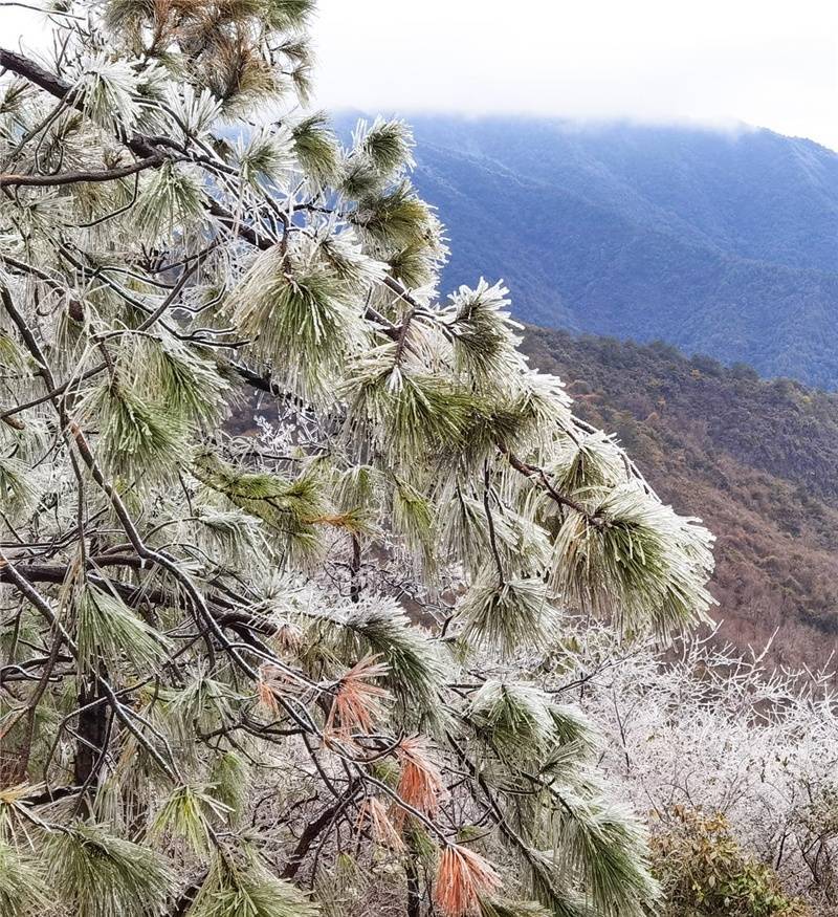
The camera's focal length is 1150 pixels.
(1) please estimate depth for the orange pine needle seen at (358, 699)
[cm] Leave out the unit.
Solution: 185.2
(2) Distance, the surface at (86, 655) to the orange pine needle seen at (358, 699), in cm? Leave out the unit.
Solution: 48.7
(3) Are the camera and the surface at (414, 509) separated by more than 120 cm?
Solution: Yep
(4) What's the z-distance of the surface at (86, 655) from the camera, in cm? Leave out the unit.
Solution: 196.3
